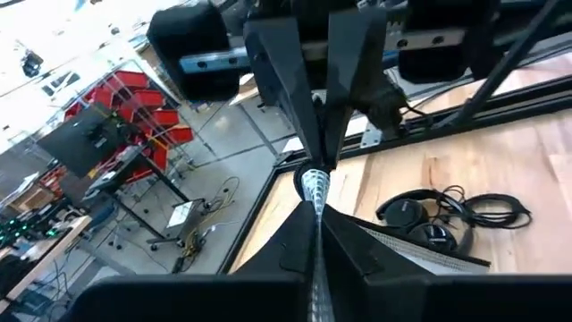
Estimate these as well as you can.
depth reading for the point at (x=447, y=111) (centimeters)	65
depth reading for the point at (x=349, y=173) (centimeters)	71
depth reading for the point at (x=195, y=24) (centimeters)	17
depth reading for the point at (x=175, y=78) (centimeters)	19
